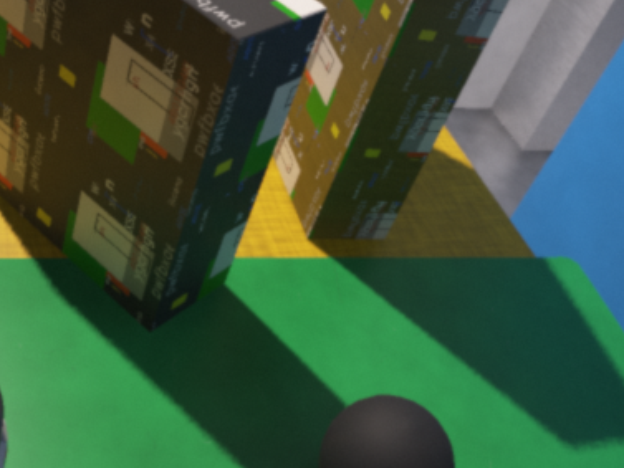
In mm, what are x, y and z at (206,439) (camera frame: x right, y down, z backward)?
(-54, 105, -445)

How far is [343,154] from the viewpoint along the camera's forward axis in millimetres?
531

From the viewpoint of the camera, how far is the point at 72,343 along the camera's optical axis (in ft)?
1.509

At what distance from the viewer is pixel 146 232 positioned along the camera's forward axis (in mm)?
445

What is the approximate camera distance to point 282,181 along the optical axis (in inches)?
24.26

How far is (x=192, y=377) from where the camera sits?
469 millimetres

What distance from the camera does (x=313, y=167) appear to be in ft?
1.870

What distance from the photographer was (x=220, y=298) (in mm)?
516

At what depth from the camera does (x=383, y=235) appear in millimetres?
602

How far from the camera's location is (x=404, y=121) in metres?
0.525
